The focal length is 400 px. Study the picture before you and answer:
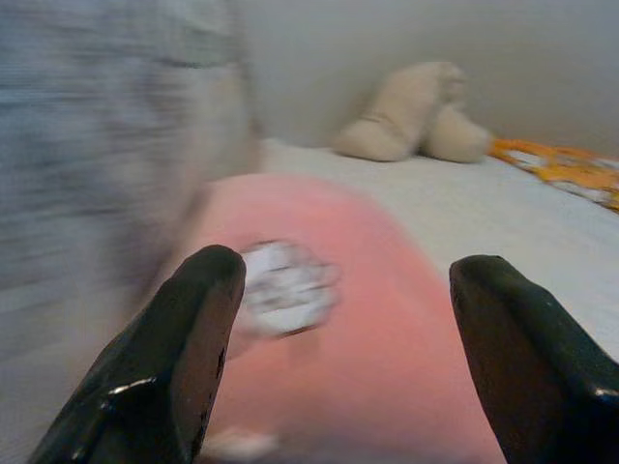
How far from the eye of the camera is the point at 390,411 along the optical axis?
0.743ft

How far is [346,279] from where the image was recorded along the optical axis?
27.6 centimetres

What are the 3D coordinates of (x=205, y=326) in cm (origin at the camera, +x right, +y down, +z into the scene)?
(-1.9, 1.7, 7.2)

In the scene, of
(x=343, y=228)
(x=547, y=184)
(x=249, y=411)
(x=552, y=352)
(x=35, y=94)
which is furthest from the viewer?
(x=547, y=184)

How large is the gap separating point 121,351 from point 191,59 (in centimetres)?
44.4

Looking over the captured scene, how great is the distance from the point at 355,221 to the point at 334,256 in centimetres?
7.0

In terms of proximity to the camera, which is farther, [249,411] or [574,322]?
[249,411]

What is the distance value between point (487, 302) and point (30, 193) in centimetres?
16.0

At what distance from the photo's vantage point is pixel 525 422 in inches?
2.69

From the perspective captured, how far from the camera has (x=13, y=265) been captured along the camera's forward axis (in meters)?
0.14

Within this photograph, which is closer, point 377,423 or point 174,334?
point 174,334

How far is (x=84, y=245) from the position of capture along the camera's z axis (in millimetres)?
177

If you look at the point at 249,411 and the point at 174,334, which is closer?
the point at 174,334

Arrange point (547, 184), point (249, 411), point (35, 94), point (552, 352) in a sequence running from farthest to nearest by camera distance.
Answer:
point (547, 184) → point (249, 411) → point (35, 94) → point (552, 352)

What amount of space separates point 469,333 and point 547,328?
0.094ft

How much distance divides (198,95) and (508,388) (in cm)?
44.6

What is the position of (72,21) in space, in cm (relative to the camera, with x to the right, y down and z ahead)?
(-12.0, -10.6, 19.6)

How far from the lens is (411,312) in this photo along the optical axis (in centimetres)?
27.0

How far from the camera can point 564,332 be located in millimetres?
66

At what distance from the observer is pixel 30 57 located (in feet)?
0.53

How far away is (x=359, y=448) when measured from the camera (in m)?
0.22

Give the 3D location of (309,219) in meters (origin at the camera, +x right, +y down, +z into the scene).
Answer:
(-0.002, -0.011, 0.328)

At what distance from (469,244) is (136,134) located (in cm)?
56.9
